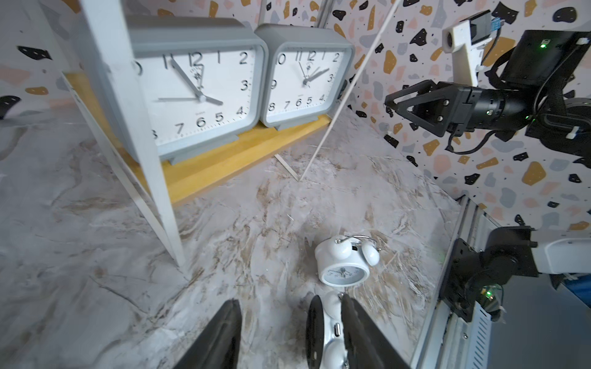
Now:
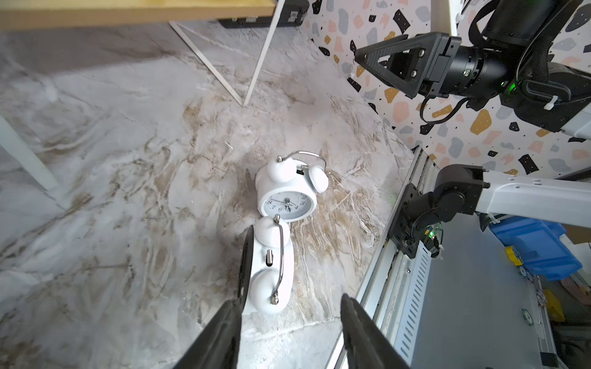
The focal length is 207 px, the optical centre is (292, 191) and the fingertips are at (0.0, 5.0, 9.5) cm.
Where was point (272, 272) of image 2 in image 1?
[340, 342]
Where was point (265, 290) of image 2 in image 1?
[337, 359]
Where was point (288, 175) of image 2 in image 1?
[346, 254]
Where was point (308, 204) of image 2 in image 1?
[361, 274]
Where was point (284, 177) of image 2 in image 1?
[343, 255]
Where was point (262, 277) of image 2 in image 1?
[333, 347]
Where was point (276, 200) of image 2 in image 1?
[334, 270]
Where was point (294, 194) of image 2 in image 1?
[350, 267]
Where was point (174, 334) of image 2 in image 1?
out of view
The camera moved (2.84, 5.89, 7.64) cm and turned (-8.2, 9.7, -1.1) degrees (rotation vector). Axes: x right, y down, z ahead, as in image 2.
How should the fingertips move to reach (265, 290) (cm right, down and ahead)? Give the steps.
Match in image 1: (337, 359)
Lens distortion: small
Corrected for the turn = (337, 359) rotated by (8.2, -9.7, 1.1) degrees = (296, 313)
Disparity in x = 296 − 265 = 31 px
Pixels from centre = 296 − 292 = 4 px
Depth = (focal length × move right − pixels from centre × move ahead) ÷ disparity = (207 × 2.84 − 4 × 7.64) ÷ 31 = (587.88 − 30.56) ÷ 31 = 557.32 ÷ 31 = 18.0 cm
Right of the camera ≈ -2.3 cm
Down from the camera ≈ 8.0 cm
Offset = (right, down, depth) − fingertips = (-2.3, 8.0, 18.0) − (0.0, 5.0, 9.5) = (-2.3, 3.0, 8.5) cm
Would closing now pinch that exact spot? no
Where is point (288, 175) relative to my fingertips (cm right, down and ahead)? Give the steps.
Match in image 1: (346, 254)
Lens distortion: small, but non-square pixels can throw off triangulation
Depth by eye ≈ 24.5 cm
Right of the camera = (x − centre x) × depth ÷ focal length = (288 − 292) × 24.5 ÷ 207 = -0.5 cm
Down from the camera = (y − centre y) × depth ÷ focal length = (175 − 191) × 24.5 ÷ 207 = -1.9 cm
Offset = (right, down, depth) − fingertips = (-0.5, -1.9, 24.5) − (0.0, 5.0, 9.5) = (-0.5, -6.9, 15.0) cm
Would closing now pinch that exact spot? no
